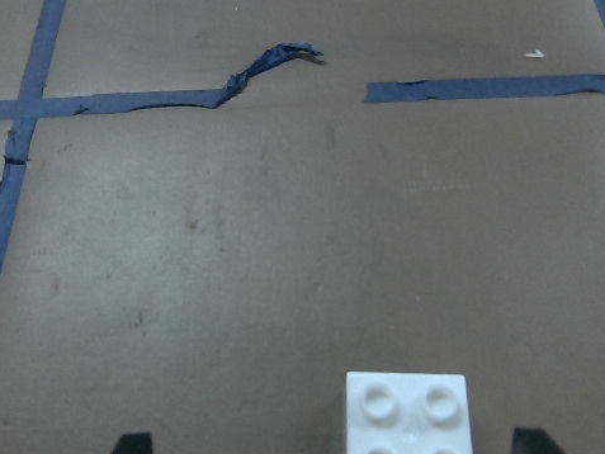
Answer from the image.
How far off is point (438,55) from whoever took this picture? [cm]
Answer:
24.2 cm
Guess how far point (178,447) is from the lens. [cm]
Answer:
17.3 cm
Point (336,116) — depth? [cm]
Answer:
22.9 cm
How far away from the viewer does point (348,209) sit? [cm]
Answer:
20.9 cm
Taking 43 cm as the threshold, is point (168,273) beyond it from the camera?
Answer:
No
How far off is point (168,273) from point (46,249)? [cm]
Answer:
4.6 cm
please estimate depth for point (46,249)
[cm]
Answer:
20.6 cm
